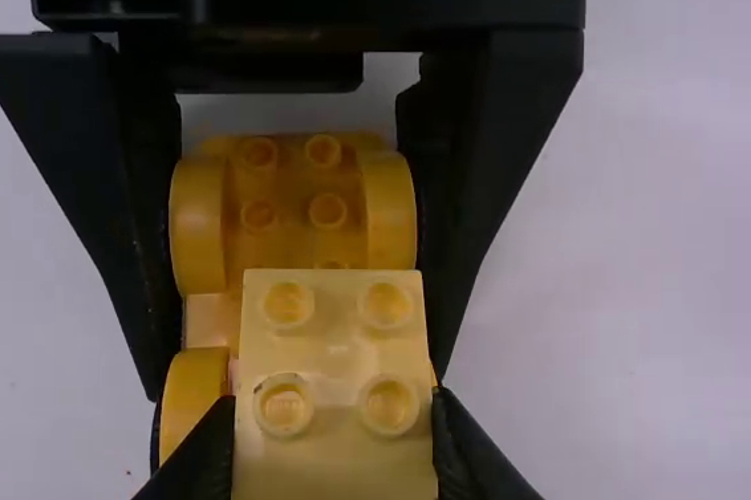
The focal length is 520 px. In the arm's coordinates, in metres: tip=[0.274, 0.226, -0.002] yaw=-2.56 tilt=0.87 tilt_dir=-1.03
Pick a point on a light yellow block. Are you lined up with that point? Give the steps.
Light yellow block: at (333, 438)
Spot straight below the gripper: (331, 423)
Error right in the image ≈ -0.001 m
Error up in the image ≈ -0.003 m
Image right, in the arm's axes = (cos(yaw), sin(yaw)) = (cos(-2.56), sin(-2.56)) = (-0.836, -0.549)
Image up, in the arm's axes = (-sin(yaw), cos(yaw)) = (0.549, -0.836)
Move = error right · image right + error up · image up = -0.001 · (-0.836, -0.549) + (-0.003) · (0.549, -0.836) = (-0.001, 0.003) m
New position = tip + move = (0.274, 0.226) + (-0.001, 0.003) = (0.273, 0.229) m
Distance to move = √((-0.001)² + 0.003²) = 0.003 m
Lined up (within 0.02 m)? 0.003 < 0.02, so yes
